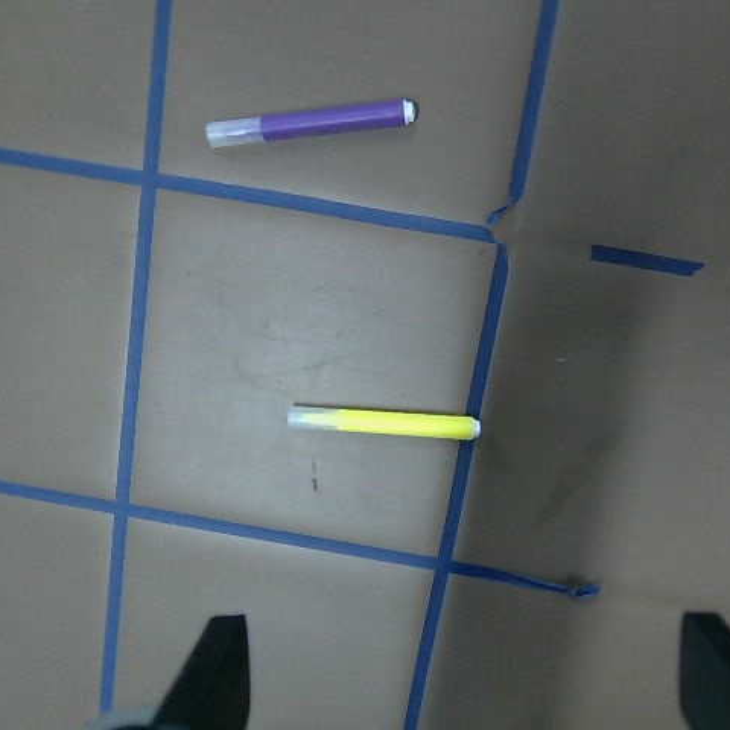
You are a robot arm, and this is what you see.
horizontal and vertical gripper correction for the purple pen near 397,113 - left 0.9 in, up 7.4 in
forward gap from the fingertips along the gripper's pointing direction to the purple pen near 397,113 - 11.9 in
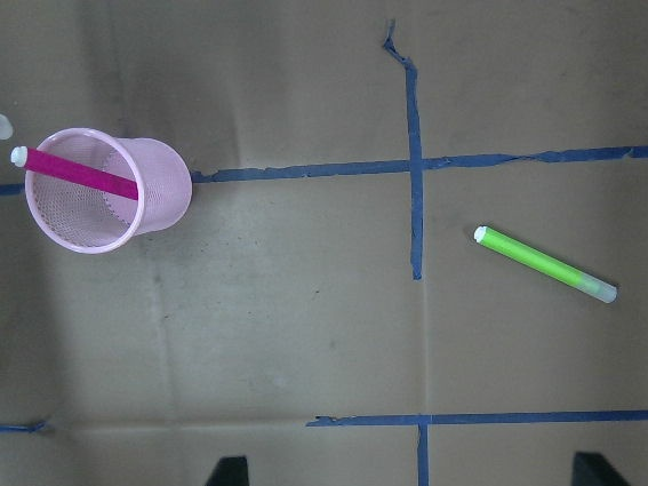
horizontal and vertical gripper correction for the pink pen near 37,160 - left 9.5 in, up 4.6 in
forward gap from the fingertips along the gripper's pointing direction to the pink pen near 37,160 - 8.5 in
